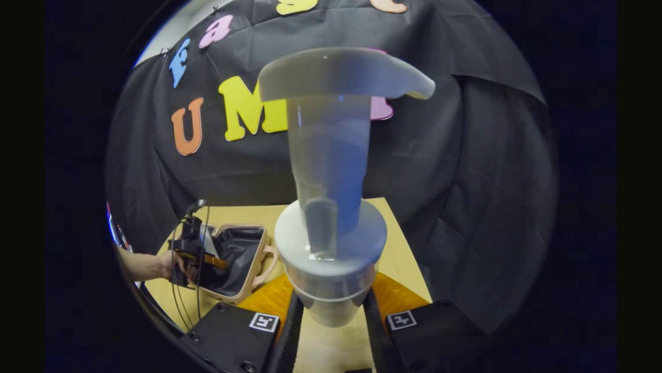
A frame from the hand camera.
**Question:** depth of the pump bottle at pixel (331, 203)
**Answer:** 0.06 meters.

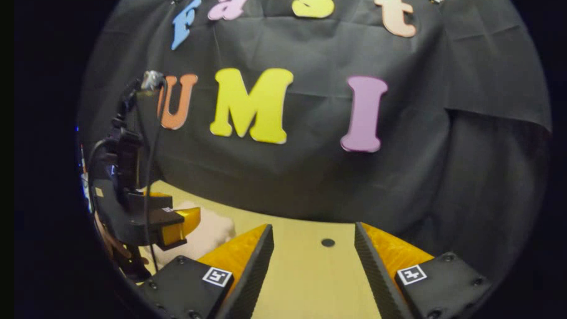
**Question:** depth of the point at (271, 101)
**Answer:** 0.81 meters.

